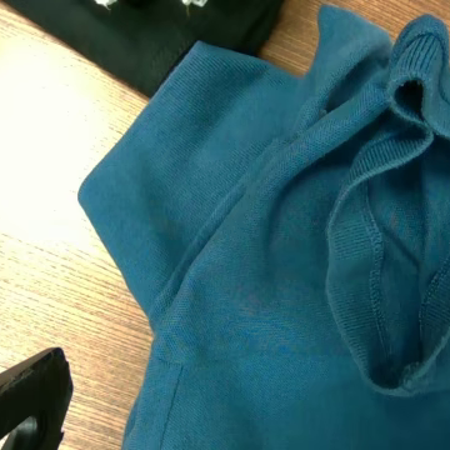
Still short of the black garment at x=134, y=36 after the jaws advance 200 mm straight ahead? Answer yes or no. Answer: No
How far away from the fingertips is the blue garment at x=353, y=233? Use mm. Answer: 89 mm
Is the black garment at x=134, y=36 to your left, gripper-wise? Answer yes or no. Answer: Yes
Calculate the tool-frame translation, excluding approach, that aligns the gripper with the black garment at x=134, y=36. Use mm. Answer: Left: 70 mm, up: 68 mm
